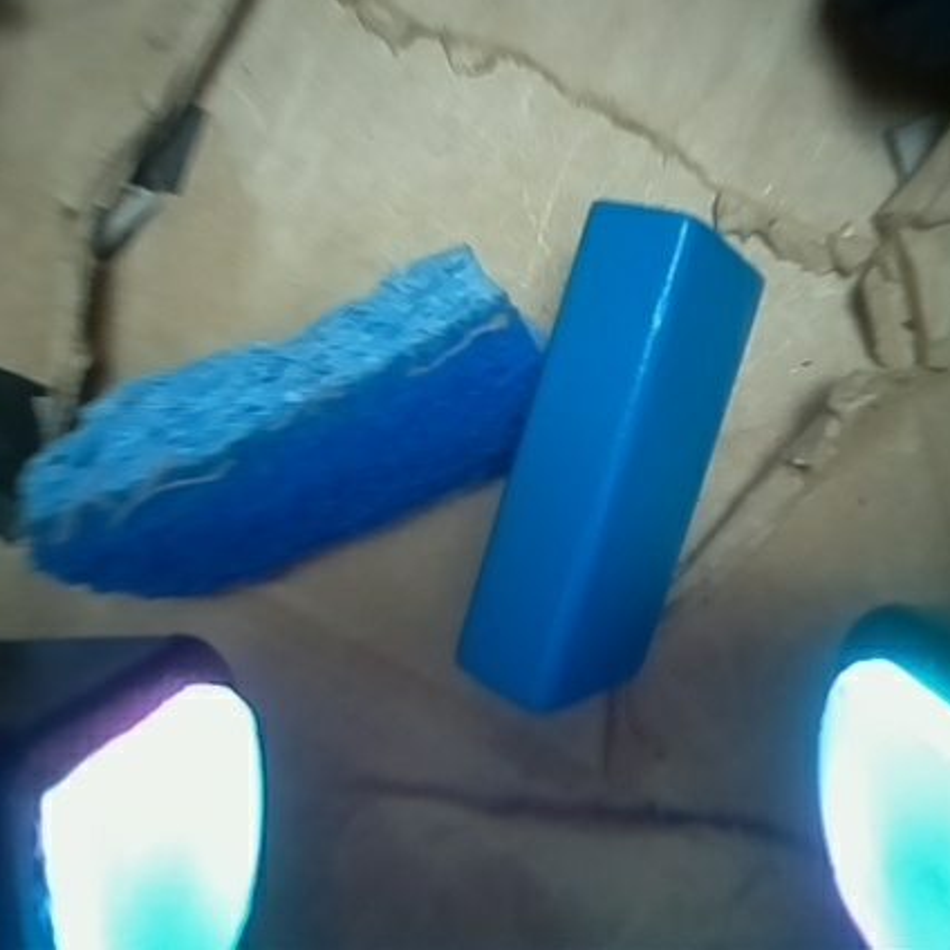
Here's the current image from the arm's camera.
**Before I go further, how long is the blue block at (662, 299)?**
I'd put the blue block at (662, 299) at 2.4 inches.

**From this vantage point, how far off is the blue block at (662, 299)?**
The depth is 3.4 inches.

